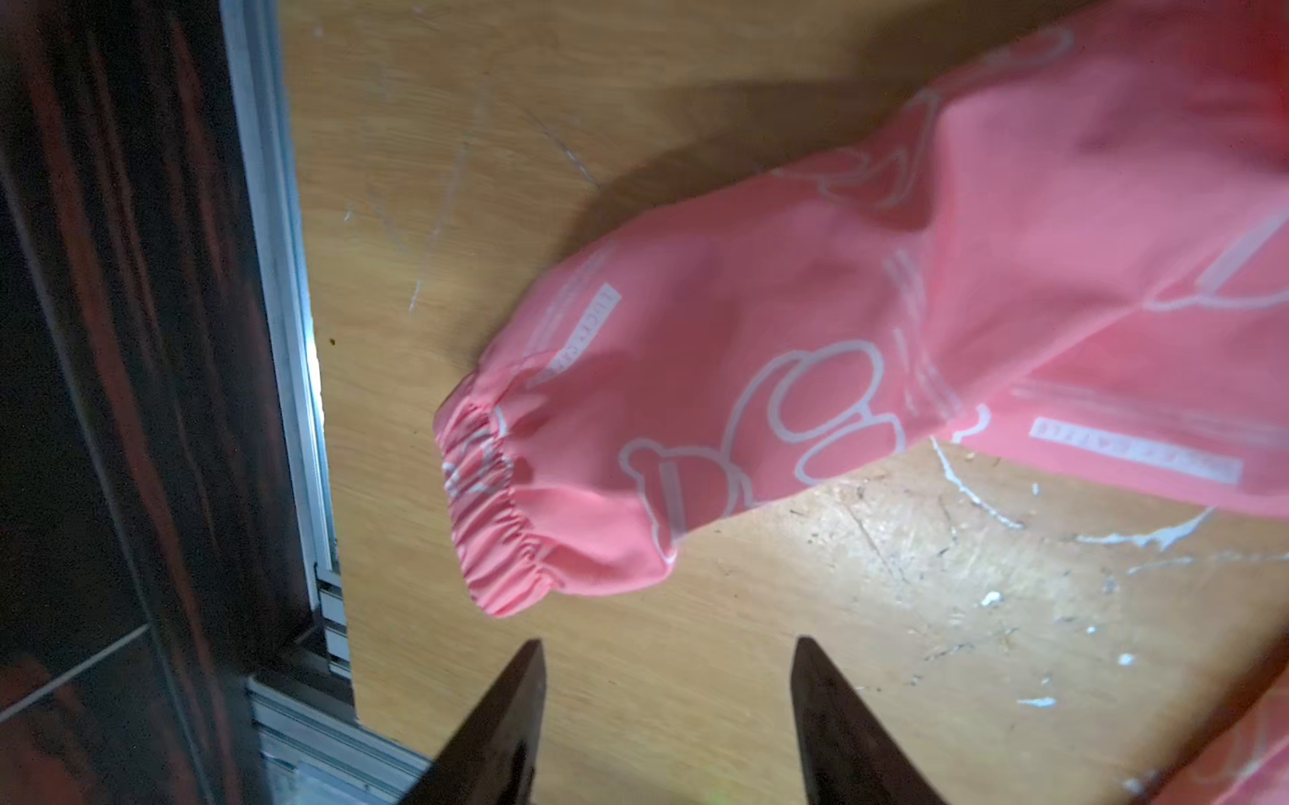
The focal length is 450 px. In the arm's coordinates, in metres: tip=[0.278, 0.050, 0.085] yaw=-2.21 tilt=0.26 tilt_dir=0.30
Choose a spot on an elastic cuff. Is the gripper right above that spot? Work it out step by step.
Elastic cuff: pixel (501, 514)
Spot straight below the gripper: (674, 555)
Gap right in the picture ~ -0.056 m
Gap up in the picture ~ 0.002 m
Picture right, in the arm's axes = (cos(yaw), sin(yaw)) = (cos(-2.21), sin(-2.21)) = (-0.597, -0.803)
Picture up, in the arm's axes = (-sin(yaw), cos(yaw)) = (0.803, -0.597)
Move = gap right * picture right + gap up * picture up = -0.056 * (-0.597, -0.803) + 0.002 * (0.803, -0.597) = (0.035, 0.044) m
New position = tip + move = (0.278, 0.050) + (0.035, 0.044) = (0.313, 0.094) m
Distance to move = sqrt(0.035**2 + 0.044**2) = 0.056 m
Lined up (within 0.02 m)? 0.056 >= 0.02, so no
